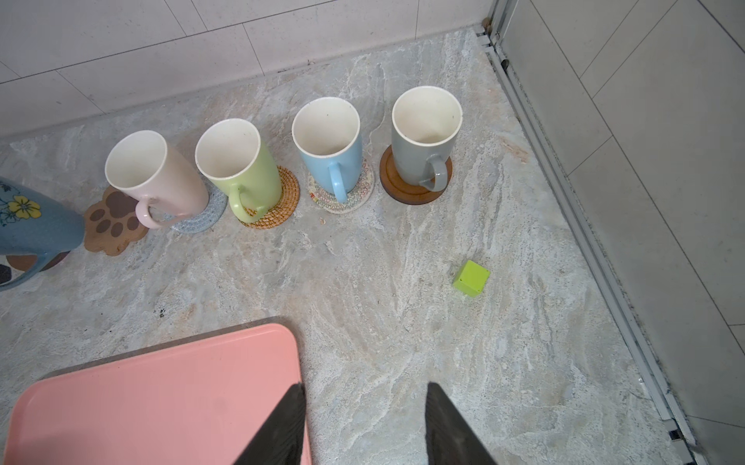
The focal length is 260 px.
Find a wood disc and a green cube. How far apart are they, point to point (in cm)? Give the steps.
Wood disc: pixel (409, 194), depth: about 38.7 cm
Green cube: pixel (472, 276), depth: about 32.5 cm
Gap across the image: about 12.5 cm
Depth gap = 38.7 - 32.5 = 6.2 cm
Total distance = sqrt(gap across the image^2 + depth gap^2) = sqrt(12.5^2 + 6.2^2) = 14.0 cm
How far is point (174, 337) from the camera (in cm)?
36.8
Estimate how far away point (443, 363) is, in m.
0.326
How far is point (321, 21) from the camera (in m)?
0.479
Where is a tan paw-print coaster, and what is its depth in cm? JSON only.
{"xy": [115, 228], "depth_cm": 42.9}
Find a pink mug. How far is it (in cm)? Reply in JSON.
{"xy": [138, 170], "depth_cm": 36.1}
